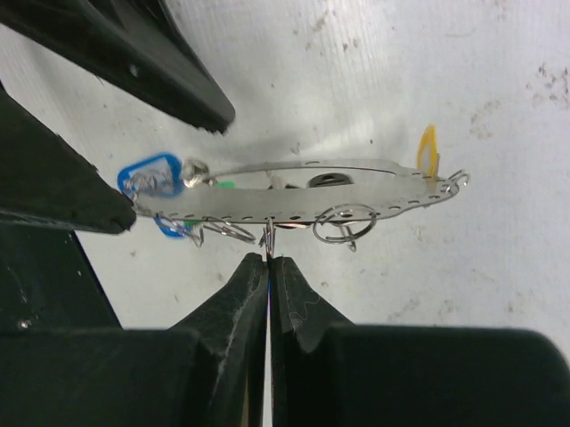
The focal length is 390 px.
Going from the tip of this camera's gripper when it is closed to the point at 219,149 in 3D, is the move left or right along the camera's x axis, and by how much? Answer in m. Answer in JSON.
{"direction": "left", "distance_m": 0.038}

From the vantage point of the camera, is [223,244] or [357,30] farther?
[223,244]

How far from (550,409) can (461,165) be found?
0.852 ft

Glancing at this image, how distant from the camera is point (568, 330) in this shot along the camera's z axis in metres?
0.319

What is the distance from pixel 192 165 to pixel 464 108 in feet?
0.604

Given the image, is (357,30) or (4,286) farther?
(4,286)

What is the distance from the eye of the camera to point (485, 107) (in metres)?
0.250

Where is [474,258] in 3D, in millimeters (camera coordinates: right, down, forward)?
(143, 34, 294)

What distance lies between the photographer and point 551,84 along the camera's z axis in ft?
0.802

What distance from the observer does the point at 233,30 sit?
0.769ft

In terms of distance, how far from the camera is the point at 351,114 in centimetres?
25.3

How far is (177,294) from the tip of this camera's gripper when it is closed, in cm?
18.7

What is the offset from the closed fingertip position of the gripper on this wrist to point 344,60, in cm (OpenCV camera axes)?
(4.3, -11.3, 9.1)

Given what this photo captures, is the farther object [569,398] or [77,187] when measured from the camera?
[77,187]

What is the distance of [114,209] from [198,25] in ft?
0.525

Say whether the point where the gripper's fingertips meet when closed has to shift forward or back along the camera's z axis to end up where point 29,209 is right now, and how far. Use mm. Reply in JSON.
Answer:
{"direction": "back", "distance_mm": 51}

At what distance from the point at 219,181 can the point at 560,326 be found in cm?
29.9

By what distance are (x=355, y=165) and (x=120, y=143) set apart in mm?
162

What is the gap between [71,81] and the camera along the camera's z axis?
0.247 meters

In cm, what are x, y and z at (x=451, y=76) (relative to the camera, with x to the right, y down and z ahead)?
(10.5, -8.6, 24.3)

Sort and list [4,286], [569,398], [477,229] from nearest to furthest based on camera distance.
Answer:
1. [569,398]
2. [477,229]
3. [4,286]

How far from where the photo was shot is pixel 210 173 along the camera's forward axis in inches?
10.65

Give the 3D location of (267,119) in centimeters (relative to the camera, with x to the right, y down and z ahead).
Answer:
(-1.2, -6.2, 25.6)

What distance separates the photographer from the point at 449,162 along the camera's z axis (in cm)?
26.5

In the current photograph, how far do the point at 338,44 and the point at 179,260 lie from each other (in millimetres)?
191

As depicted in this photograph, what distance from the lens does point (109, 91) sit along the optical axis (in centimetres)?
24.9

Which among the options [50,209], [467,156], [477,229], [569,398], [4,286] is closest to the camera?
[569,398]
